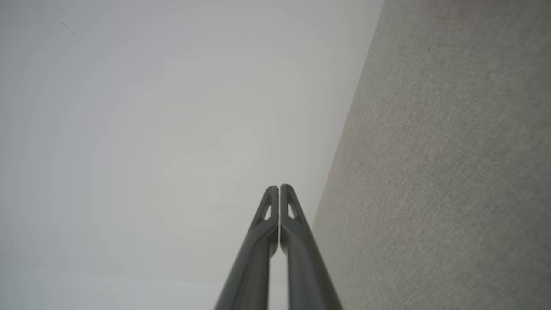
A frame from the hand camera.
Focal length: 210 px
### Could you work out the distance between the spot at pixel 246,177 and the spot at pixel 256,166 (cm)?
5.1 cm

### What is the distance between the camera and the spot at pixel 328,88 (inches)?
22.2 in

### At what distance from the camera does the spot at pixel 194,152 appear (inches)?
24.3 in

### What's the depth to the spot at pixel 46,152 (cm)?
57.7 cm

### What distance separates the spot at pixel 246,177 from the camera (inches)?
26.6 in

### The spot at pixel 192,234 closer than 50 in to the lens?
yes

